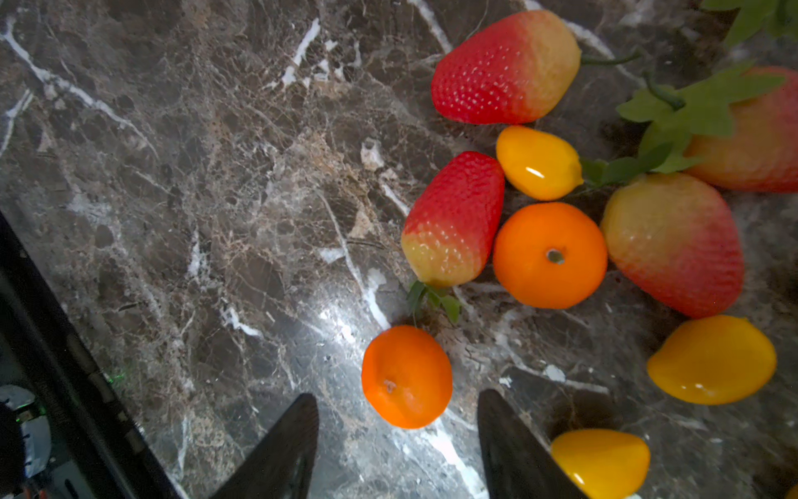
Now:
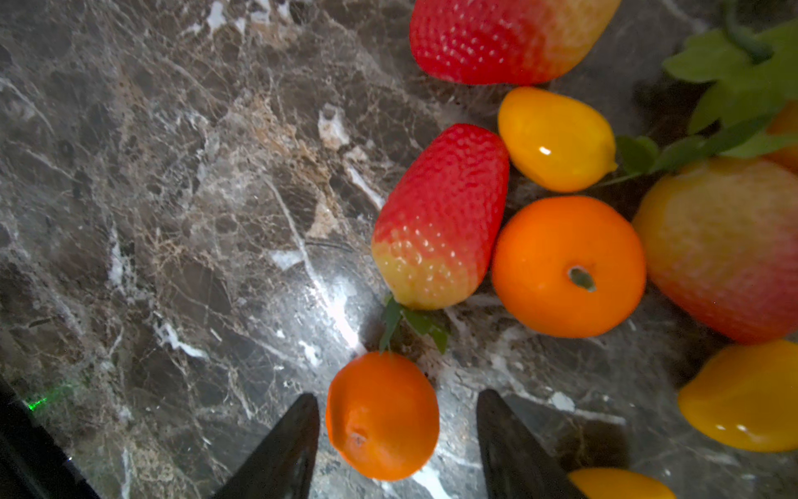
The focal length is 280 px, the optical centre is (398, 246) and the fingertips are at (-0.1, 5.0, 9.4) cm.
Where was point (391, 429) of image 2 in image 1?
[416, 376]
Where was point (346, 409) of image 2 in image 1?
[380, 362]
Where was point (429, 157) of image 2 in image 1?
[445, 174]
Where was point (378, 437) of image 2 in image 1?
[405, 383]
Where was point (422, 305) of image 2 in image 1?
[439, 281]
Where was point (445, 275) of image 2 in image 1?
[457, 257]
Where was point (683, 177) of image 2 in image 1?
[629, 187]
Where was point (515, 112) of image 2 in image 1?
[508, 143]
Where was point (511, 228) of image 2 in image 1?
[506, 226]
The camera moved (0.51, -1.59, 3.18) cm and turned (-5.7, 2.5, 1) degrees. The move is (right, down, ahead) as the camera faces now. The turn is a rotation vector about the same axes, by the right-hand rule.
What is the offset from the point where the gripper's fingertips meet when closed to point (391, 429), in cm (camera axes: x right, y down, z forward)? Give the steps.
In image 1: (416, 376)
Lens distortion: small
Without the rotation = (416, 376) rotated by (5.7, -2.5, -1) degrees = (405, 343)
Parallax in y = 343 - 429 = -86 px
Pixels from centre = 343 - 246 = 97 px
Depth = (focal length · move down - pixels from centre · move ahead) / parallax = (280 · (-1.59) - 97 · 3.18) / (-86) = (-445.2 - 308.46) / (-86) = -753.66 / (-86) = 8.8 cm
Right of the camera ≈ -0.2 cm
Down from the camera ≈ 5.3 cm
From the fingertips = (right, down, depth) - fingertips = (-0.2, 5.3, 8.8) - (-0.1, 5.0, 9.4) = (-0.1, 0.3, -0.6) cm
Between the fingers? yes
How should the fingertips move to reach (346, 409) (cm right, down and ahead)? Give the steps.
In image 1: (380, 362)
Lens distortion: small
Without the rotation = (380, 362) rotated by (5.7, -2.5, -1) degrees = (370, 331)
Parallax in y = 331 - 409 = -78 px
Pixels from centre = 331 - 246 = 85 px
Depth = (focal length · move down - pixels from centre · move ahead) / parallax = (280 · (-1.59) - 85 · 3.18) / (-78) = (-445.2 - 270.3) / (-78) = -715.5 / (-78) = 9.2 cm
Right of the camera ≈ -1.7 cm
Down from the camera ≈ 5.0 cm
From the fingertips = (right, down, depth) - fingertips = (-1.7, 5.0, 9.2) - (-0.1, 5.0, 9.4) = (-1.6, 0.0, -0.2) cm
Between the fingers? yes
